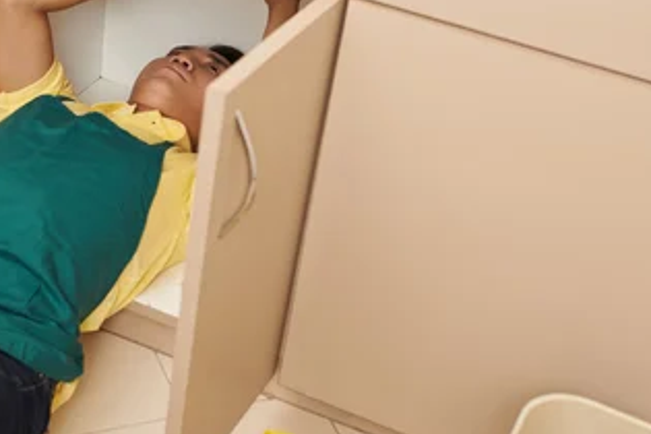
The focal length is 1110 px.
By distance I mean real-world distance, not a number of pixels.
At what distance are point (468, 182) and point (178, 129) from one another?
49 cm

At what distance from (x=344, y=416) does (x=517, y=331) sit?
1.18 ft

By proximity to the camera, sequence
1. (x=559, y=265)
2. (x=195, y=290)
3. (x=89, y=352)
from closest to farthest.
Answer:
(x=195, y=290)
(x=559, y=265)
(x=89, y=352)

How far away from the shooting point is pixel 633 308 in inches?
52.4

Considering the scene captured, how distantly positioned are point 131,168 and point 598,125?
0.60 m

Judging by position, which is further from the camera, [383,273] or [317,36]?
[383,273]

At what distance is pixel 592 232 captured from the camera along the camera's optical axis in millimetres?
1296

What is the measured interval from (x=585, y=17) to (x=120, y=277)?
0.70 metres

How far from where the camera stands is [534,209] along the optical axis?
1.30 m

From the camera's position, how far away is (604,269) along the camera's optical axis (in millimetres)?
1314

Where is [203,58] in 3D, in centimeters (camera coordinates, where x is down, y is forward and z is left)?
(-25, 172, 19)

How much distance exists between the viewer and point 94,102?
6.69 ft

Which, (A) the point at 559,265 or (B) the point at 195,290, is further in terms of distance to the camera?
(A) the point at 559,265

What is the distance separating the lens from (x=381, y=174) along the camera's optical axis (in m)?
1.35

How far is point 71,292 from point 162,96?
418mm

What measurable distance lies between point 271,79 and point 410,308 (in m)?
0.46

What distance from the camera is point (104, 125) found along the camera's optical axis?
1501mm

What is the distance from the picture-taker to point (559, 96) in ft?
4.00

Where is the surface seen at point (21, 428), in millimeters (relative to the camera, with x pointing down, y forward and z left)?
(239, 1237, 343)

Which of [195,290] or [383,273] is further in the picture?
[383,273]

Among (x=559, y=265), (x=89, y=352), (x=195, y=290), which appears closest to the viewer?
(x=195, y=290)

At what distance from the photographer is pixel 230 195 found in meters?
1.08

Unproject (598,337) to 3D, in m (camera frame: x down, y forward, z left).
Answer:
(0.14, 1.37, -0.33)
